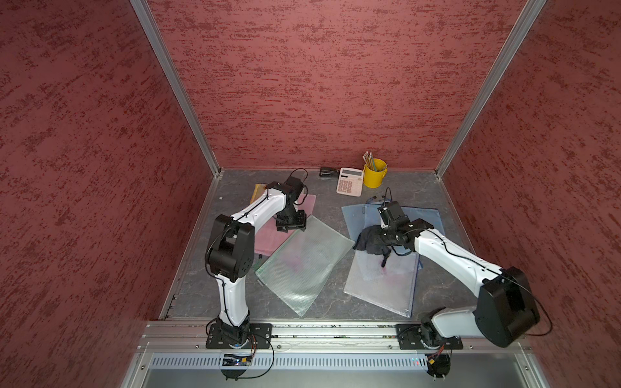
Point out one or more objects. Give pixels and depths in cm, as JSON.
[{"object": "right black connector box", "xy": [441, 364], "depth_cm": 72.5}, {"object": "left circuit board with cables", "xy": [228, 360], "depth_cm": 73.5}, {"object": "perforated metal strip", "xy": [195, 361], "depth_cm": 71.5}, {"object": "pencils in mug", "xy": [368, 158], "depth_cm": 105.6}, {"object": "black stapler", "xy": [325, 173], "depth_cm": 120.5}, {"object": "yellow mug", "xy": [373, 178], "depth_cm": 112.3}]
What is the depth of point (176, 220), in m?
0.926
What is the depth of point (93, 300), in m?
0.588
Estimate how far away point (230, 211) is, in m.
1.069
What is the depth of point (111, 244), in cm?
64.1
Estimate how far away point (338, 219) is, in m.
1.043
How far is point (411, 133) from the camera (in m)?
1.079
